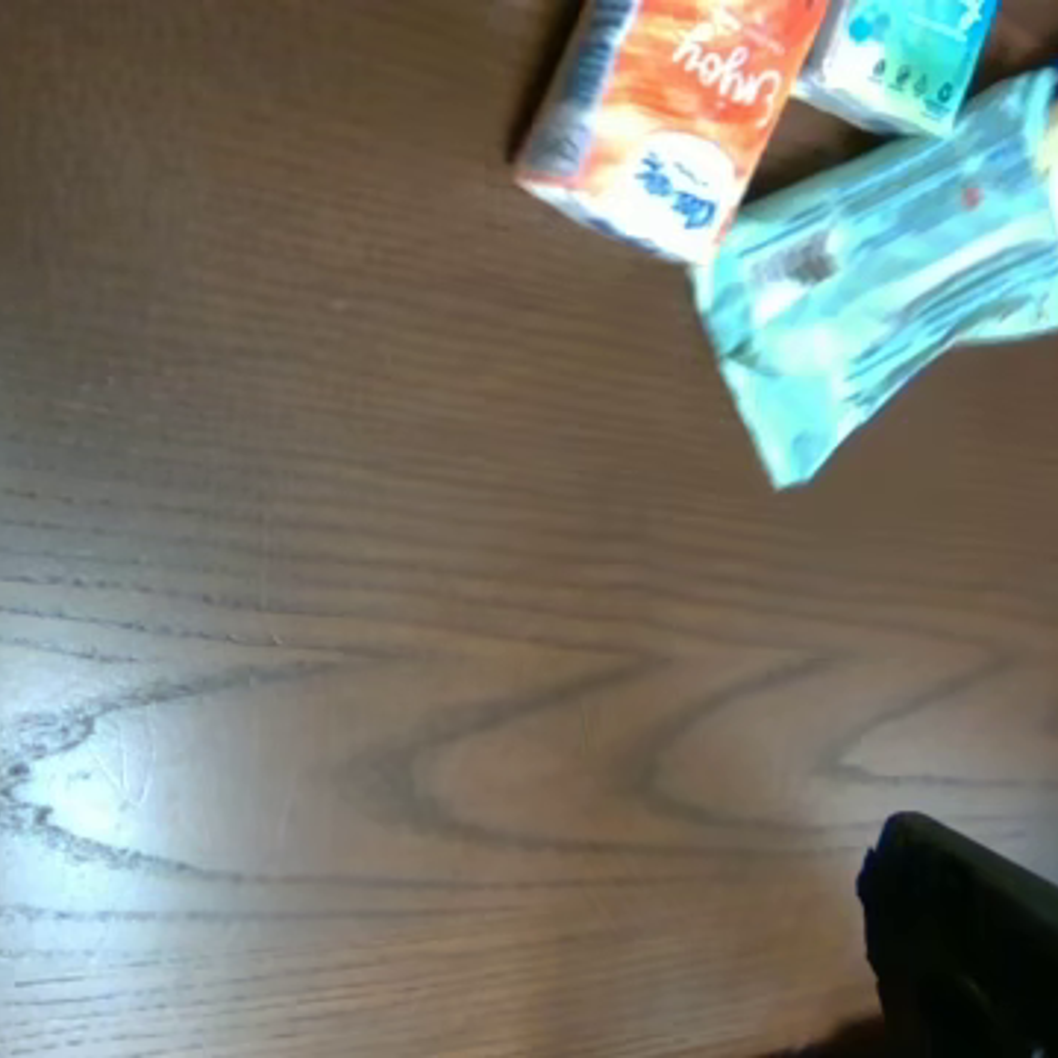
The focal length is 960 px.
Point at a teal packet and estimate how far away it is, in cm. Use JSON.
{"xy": [891, 263], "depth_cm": 26.3}
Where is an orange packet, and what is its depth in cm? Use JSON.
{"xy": [656, 121], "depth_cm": 22.0}
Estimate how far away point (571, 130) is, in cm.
21.9
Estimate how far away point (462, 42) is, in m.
0.229
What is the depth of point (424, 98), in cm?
22.9
